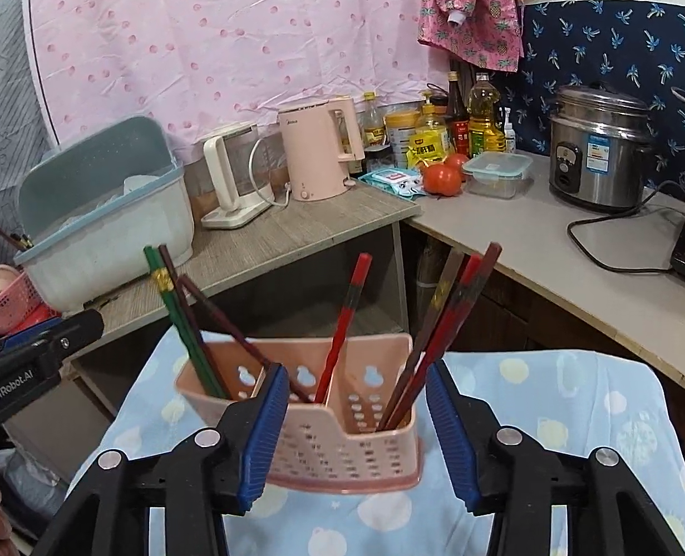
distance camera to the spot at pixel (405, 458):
9.8 inches.
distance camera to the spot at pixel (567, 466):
2.4 inches.
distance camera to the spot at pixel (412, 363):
9.1 inches.
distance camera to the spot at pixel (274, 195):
33.2 inches.
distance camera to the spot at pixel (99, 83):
23.1 inches.
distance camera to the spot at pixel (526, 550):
1.6 inches.
